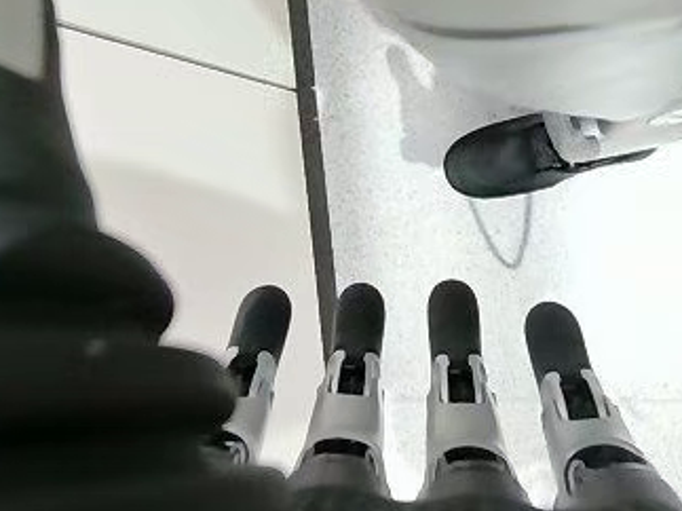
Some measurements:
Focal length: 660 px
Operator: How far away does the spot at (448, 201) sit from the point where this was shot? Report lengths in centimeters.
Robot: 60.6 cm
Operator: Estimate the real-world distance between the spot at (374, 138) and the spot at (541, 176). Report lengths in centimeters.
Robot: 16.3 cm
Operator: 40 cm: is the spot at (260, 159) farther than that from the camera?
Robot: yep
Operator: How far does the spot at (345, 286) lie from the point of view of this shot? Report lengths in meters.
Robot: 0.645 m
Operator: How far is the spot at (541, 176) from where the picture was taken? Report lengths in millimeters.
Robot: 546 mm
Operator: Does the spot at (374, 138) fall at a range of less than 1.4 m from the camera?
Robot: yep
